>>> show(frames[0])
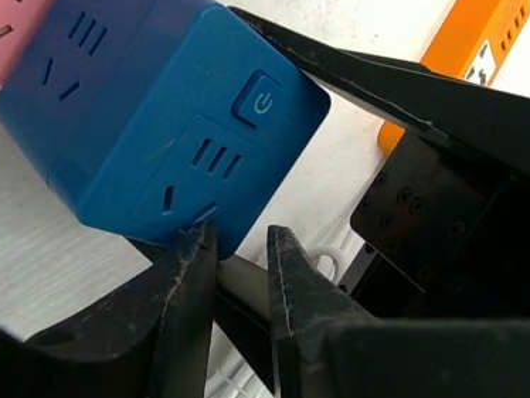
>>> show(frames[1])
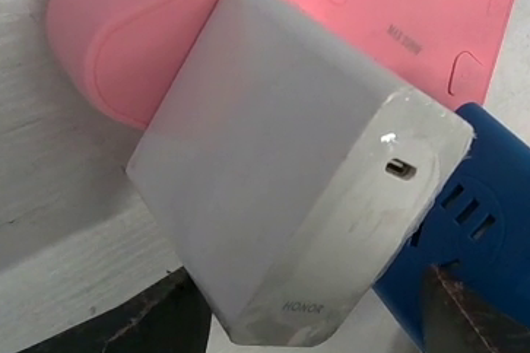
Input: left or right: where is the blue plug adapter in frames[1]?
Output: Right
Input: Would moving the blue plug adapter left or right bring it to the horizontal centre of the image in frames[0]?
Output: Right
